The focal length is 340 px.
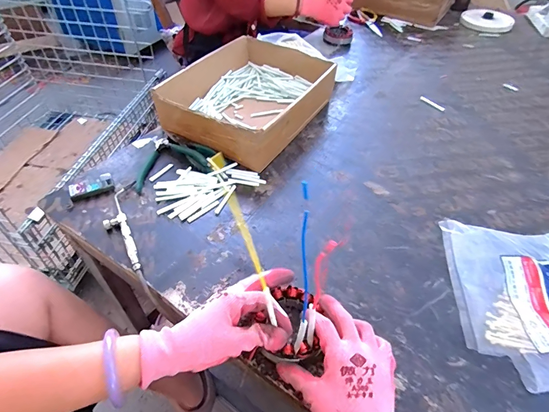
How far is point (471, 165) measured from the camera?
65.0 cm

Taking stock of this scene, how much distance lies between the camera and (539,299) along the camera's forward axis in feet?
1.444

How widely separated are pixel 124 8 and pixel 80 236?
3.105ft

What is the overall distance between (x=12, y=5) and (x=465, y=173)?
1545 millimetres

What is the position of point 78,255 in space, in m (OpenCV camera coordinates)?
(-0.548, 0.138, 0.953)

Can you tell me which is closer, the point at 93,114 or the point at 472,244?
the point at 472,244

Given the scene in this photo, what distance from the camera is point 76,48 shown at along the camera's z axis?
131.7 centimetres

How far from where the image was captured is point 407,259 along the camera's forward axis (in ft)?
1.660

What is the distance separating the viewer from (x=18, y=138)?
1412 mm

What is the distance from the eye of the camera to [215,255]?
491 millimetres

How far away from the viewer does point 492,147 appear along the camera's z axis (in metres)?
0.692

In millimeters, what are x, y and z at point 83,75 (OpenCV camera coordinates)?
(-814, -554, 1436)

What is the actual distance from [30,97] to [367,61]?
4.462 ft

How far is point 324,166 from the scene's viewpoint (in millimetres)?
629

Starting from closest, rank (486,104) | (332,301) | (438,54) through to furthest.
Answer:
1. (332,301)
2. (486,104)
3. (438,54)

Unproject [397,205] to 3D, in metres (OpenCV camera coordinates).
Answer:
(0.205, -0.002, 0.574)

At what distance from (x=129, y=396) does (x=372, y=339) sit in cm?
76.1

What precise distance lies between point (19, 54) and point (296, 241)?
4.830 feet

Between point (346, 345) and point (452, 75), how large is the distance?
2.732ft

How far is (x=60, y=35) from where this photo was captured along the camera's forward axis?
128.5 cm

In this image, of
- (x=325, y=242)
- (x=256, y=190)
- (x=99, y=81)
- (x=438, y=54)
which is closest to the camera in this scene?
(x=325, y=242)

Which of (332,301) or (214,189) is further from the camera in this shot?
(214,189)

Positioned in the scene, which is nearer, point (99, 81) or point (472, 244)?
point (472, 244)
